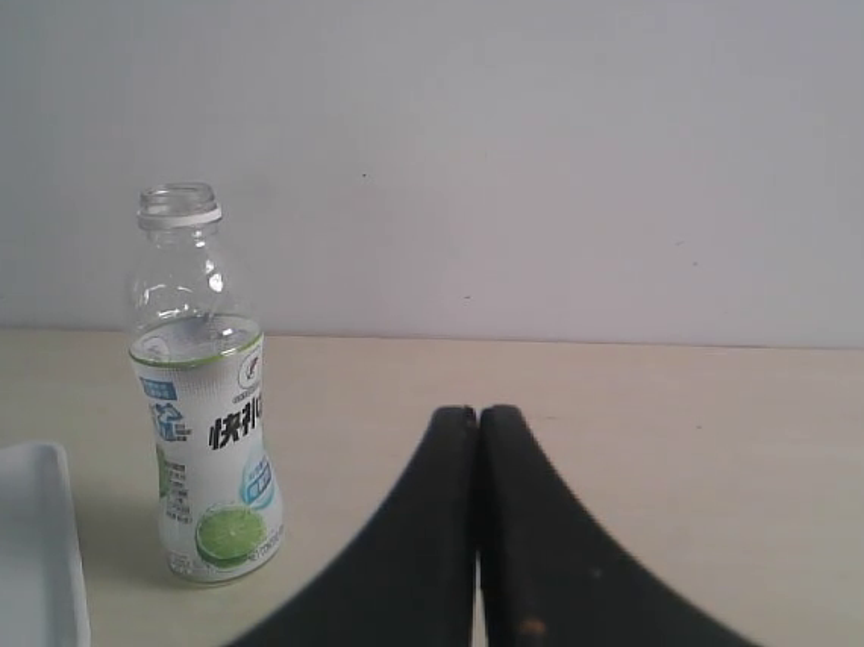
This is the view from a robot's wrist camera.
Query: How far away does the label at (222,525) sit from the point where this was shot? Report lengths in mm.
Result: 429 mm
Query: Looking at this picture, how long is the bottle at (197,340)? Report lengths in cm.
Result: 22.8 cm
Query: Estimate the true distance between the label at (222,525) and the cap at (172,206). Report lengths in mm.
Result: 183 mm
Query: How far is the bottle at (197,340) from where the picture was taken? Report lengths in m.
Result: 0.403 m
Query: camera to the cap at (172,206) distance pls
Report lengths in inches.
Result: 15.5 in
